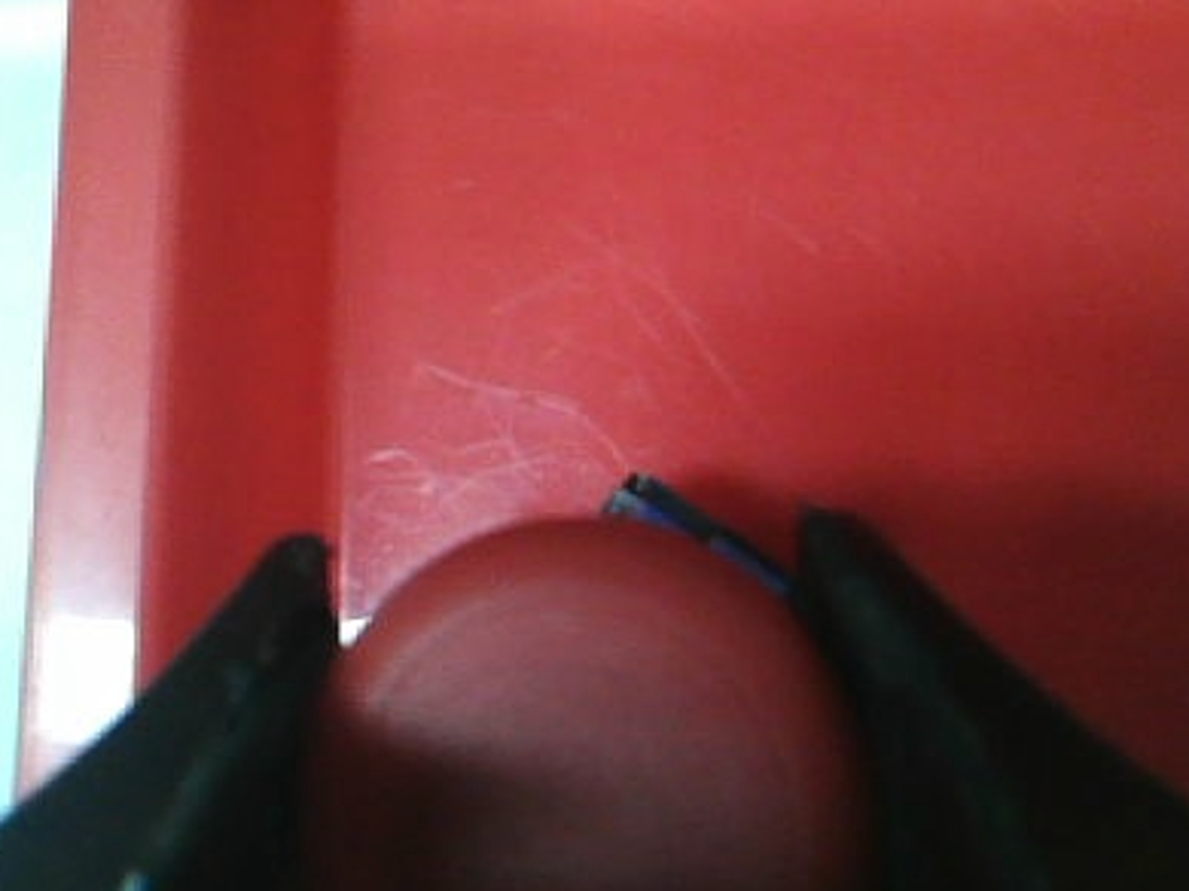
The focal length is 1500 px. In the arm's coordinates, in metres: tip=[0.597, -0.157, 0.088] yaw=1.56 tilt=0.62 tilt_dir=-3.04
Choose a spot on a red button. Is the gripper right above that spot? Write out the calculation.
Red button: pixel (596, 761)
Going straight down, the gripper lands at: (592, 645)
Error right in the image: about 0.002 m
Error up in the image: about -0.006 m
Image right, in the arm's axes = (cos(yaw), sin(yaw)) = (cos(1.56), sin(1.56)) = (0.011, 1.000)
Image up, in the arm's axes = (-sin(yaw), cos(yaw)) = (-1.000, 0.011)
Move = error right * image right + error up * image up = 0.002 * (0.011, 1.000) + (-0.006) * (-1.000, 0.011) = (0.006, 0.002) m
Goal = tip + move = (0.597, -0.157) + (0.006, 0.002) = (0.603, -0.155) m
Distance to move = sqrt(0.006^2 + 0.002^2) = 0.006 m
Lined up (within 0.02 m)? 0.006 < 0.02, so yes
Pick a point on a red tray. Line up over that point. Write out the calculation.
Red tray: pixel (1050, 117)
Going straight down, the gripper lands at: (592, 645)
Error right in the image: about 0.052 m
Error up in the image: about 0.061 m
Image right, in the arm's axes = (cos(yaw), sin(yaw)) = (cos(1.56), sin(1.56)) = (0.011, 1.000)
Image up, in the arm's axes = (-sin(yaw), cos(yaw)) = (-1.000, 0.011)
Move = error right * image right + error up * image up = 0.052 * (0.011, 1.000) + 0.061 * (-1.000, 0.011) = (-0.060, 0.053) m
Goal = tip + move = (0.597, -0.157) + (-0.060, 0.053) = (0.537, -0.104) m
Distance to move = sqrt((-0.060)^2 + 0.053^2) = 0.080 m
Lined up already (within 0.02 m)? 0.080 >= 0.02, so no
